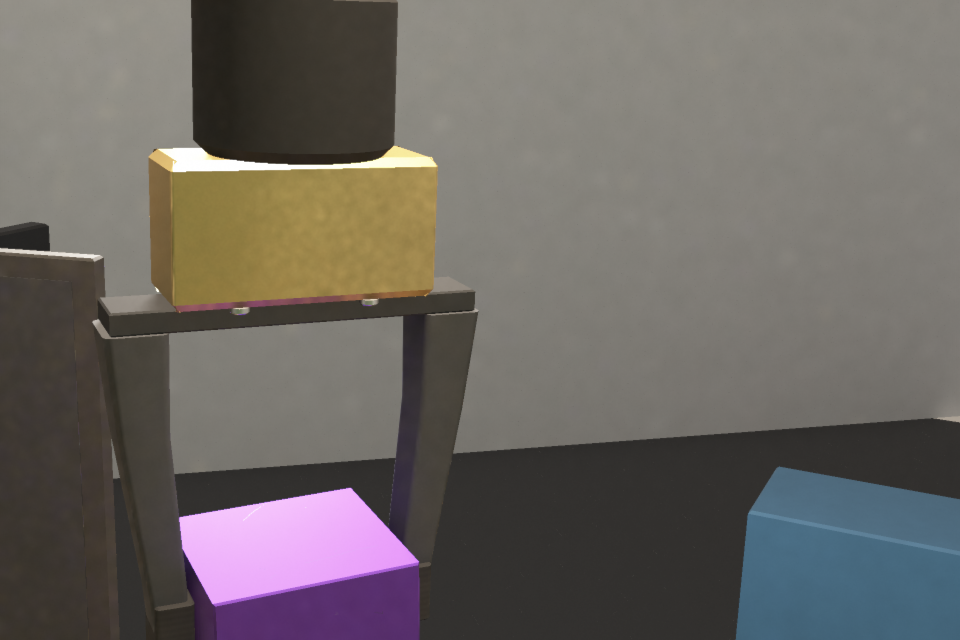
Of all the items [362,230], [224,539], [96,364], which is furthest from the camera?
[96,364]

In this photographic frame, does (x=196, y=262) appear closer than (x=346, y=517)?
Yes

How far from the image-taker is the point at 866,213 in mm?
4346

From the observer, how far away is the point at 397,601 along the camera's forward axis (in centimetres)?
32.9

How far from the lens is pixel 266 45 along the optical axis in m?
0.284

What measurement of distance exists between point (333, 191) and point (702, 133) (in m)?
3.899

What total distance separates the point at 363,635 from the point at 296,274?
3.81 inches

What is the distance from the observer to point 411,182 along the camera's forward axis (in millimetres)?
316

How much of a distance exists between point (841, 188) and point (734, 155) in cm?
43.6

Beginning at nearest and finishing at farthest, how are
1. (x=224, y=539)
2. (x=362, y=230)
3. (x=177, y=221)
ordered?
(x=177, y=221) < (x=362, y=230) < (x=224, y=539)

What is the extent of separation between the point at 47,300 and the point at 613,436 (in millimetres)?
3889

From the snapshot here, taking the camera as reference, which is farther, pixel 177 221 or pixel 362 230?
pixel 362 230

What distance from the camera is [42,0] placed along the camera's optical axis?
3.414 meters

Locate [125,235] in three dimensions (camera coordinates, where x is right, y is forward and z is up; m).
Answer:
(-1.034, 3.636, 0.246)

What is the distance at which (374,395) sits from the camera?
398.7cm

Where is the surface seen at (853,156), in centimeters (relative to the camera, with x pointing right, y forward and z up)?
(128.0, 427.3, 56.0)

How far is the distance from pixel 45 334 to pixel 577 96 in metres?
3.569

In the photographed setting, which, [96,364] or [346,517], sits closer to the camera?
[346,517]

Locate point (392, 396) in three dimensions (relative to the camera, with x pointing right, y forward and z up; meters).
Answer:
(-0.281, 4.006, -0.246)

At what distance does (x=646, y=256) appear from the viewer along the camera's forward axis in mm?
4142

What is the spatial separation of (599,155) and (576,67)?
0.292 metres

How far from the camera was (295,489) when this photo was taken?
3777 mm

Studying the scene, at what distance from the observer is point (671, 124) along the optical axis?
404.7cm
